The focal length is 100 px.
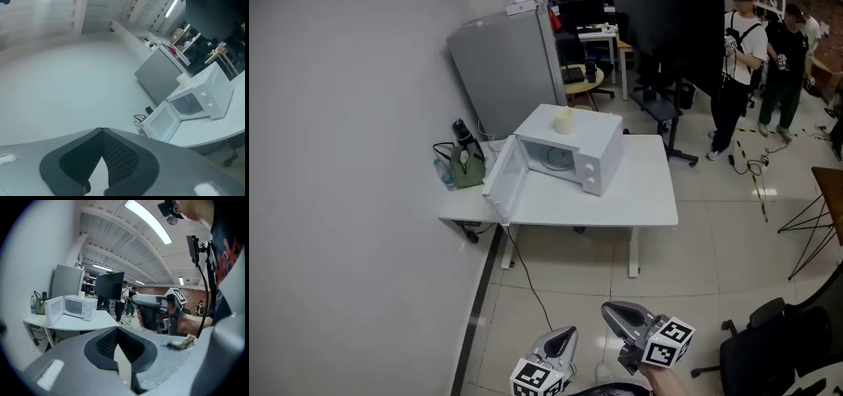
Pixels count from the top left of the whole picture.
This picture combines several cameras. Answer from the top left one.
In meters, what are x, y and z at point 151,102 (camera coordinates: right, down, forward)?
(0.437, 0.068, 1.486)

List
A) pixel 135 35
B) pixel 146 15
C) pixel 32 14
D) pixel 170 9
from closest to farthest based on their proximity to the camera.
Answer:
pixel 32 14 < pixel 135 35 < pixel 170 9 < pixel 146 15

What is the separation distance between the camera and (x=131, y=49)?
1946 millimetres

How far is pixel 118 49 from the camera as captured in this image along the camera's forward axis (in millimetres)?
1767

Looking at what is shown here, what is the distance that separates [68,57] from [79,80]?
0.456 m

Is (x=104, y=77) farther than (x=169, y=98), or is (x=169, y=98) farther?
(x=104, y=77)

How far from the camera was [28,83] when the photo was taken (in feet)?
2.665

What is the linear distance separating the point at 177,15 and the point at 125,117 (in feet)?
12.972

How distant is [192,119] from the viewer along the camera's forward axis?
0.775 meters

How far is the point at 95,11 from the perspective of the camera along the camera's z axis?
1.449 meters

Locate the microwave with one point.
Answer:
(202,97)

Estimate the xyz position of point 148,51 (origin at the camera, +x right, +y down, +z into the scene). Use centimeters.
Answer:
(52.5, -87.4, 176.1)

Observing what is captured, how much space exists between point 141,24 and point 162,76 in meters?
2.720

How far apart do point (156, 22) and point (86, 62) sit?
11.610ft

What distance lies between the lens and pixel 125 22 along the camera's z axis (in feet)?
6.731

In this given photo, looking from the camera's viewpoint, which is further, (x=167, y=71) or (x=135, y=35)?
(x=135, y=35)

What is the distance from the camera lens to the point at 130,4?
177.1 cm

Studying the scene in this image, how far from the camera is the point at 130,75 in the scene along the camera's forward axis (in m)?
1.554
